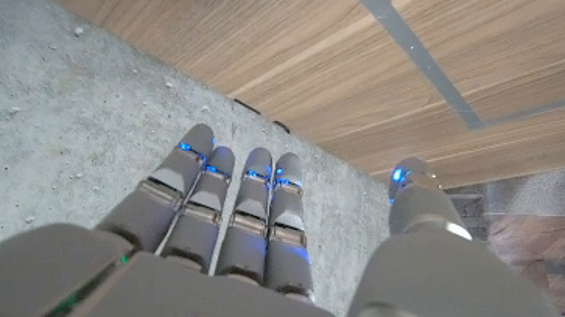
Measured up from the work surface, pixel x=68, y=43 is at 0.028 m.
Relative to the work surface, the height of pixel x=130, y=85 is 0.039 m.
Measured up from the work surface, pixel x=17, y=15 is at 0.026 m.
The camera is 0.228 m above the work surface.
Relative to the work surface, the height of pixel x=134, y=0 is 0.000 m.
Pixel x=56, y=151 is 0.122 m above the work surface.
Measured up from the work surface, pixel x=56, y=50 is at 0.040 m.
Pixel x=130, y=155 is 0.106 m above the work surface.
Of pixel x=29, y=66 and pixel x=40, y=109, pixel x=40, y=109 is higher.
